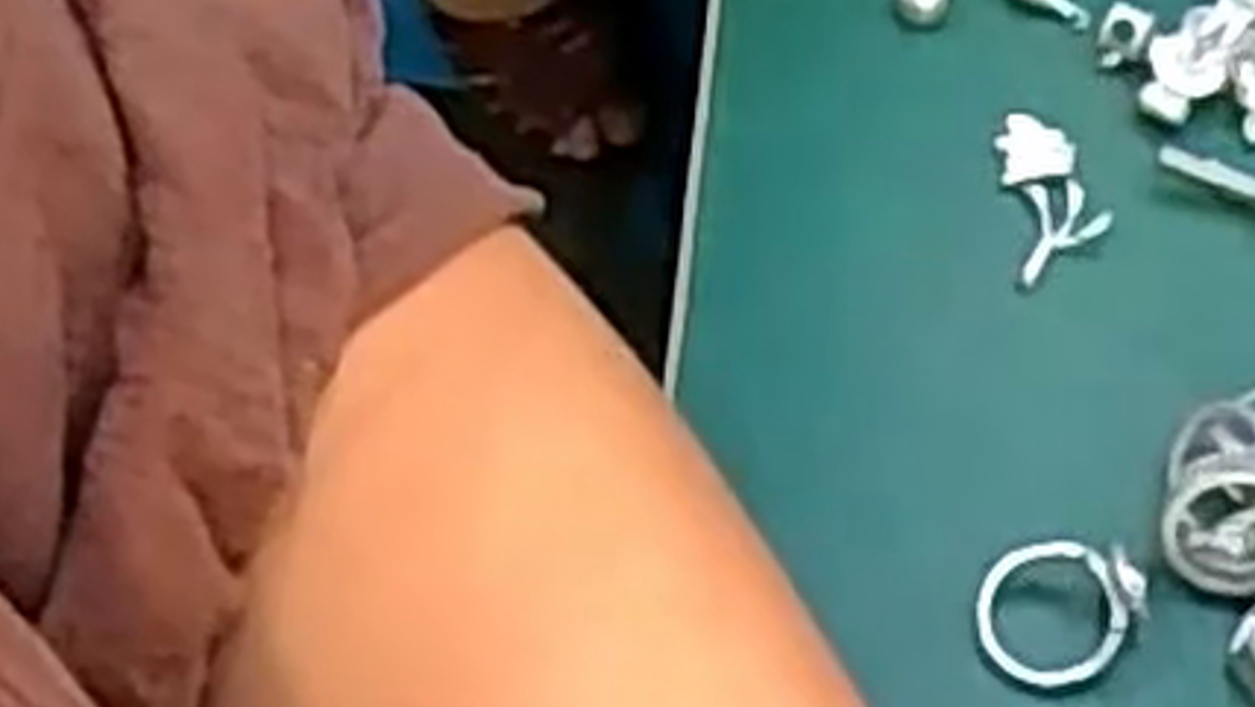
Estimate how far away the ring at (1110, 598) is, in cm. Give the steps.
Opposite edges: (972, 611), (1144, 611)
True span: about 2.7 cm
Apparent span = 1144 - 972 = 172 px
Focal length: about 2200 px
Depth = focal length * true span / apparent span = 2200 * 2.7 / 172 = 34.5 cm
